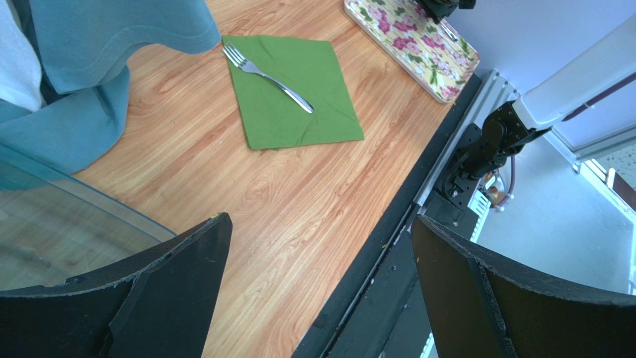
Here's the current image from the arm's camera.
- How much does the wrist need to advance for the fingertips to be even with the garment @ x=21, y=71 in cm? Round it. Return JSON.
- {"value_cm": 20}
- How much does the wrist need to advance for the fingertips to be even with the fork @ x=241, y=62 in cm? Round it. Return JSON.
- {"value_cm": 38}
- The fork @ x=241, y=62 right of the gripper? Return JSON.
- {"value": false}
- How far to the left or right of where the gripper is pointing is the garment @ x=21, y=71 in cm? Round it. Return JSON. Use signs: + is right.
- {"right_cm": -29}
